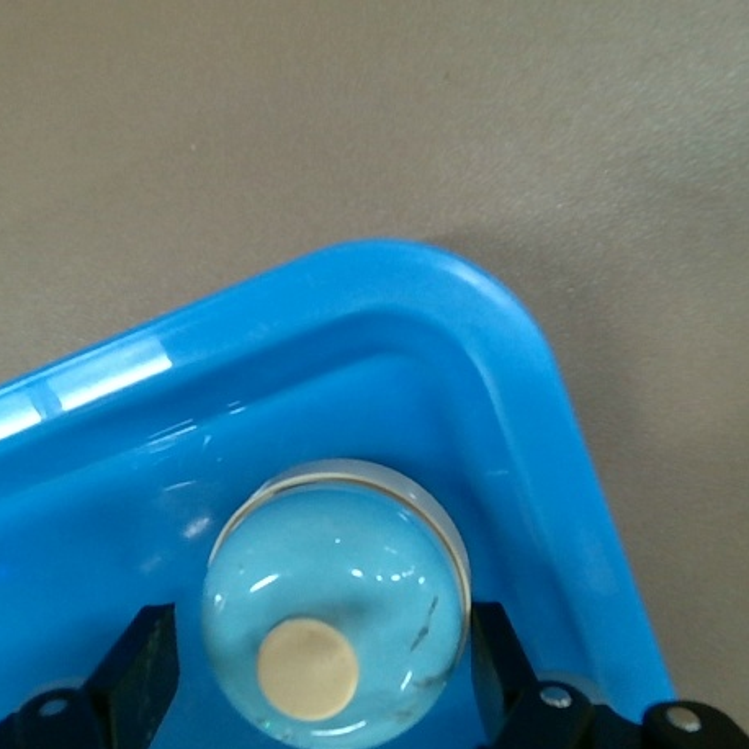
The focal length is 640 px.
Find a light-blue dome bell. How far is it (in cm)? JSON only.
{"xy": [336, 605], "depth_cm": 11.6}
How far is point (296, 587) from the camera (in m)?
0.12
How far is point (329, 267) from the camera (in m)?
0.12
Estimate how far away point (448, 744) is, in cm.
16.4
